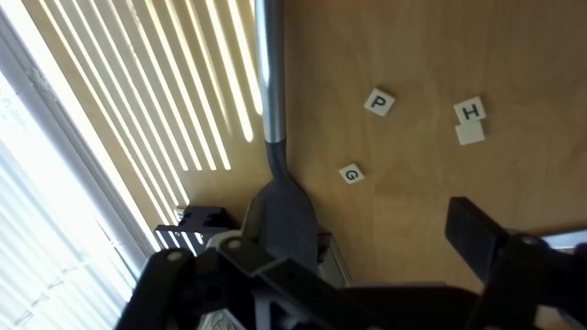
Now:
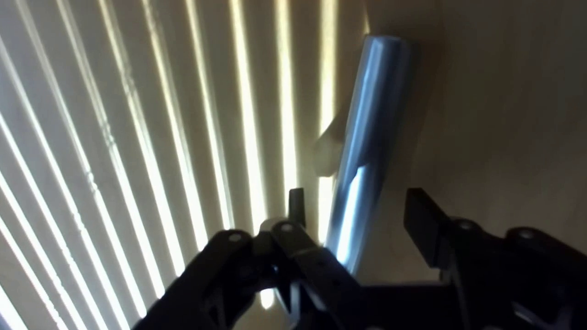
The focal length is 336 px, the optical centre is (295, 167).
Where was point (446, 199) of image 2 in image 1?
[338, 36]
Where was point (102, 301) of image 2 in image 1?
[152, 141]
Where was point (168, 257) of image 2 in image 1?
[183, 103]
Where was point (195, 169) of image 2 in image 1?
[186, 33]
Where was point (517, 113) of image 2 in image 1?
out of view
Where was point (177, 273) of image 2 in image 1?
[190, 114]
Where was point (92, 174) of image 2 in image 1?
[132, 44]
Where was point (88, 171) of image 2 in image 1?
[129, 43]
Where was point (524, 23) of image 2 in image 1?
out of view
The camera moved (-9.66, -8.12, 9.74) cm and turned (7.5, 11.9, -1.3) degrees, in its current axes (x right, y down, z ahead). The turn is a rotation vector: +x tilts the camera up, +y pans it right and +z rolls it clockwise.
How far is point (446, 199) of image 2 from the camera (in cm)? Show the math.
Same point in image 1: (338, 36)
Lens distortion: small
Without the rotation = (338, 36) rotated by (-7.5, -11.9, 1.3) degrees = (270, 85)
Shift in x = 270 - 446 = -176 px
Pixels from centre = 270 - 295 = -25 px
Depth = (focal length × move right - pixels from centre × move ahead) / shift = (336 × (-9.66) - (-25) × 9.74) / (-176) = (-3245.76 - (-243.5)) / (-176) = -3002.26 / (-176) = 17.1 cm
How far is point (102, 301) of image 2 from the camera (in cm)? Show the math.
Same point in image 1: (152, 141)
Lens distortion: small
Without the rotation = (152, 141) rotated by (-7.5, -11.9, 1.3) degrees = (61, 180)
Shift in y = 180 - 301 = -121 px
Pixels from centre = 180 - 167 = 13 px
Depth = (focal length × move down - pixels from centre × move ahead) / shift = (336 × (-8.12) - 13 × 9.74) / (-121) = (-2728.32 - 126.62) / (-121) = -2854.94 / (-121) = 23.6 cm
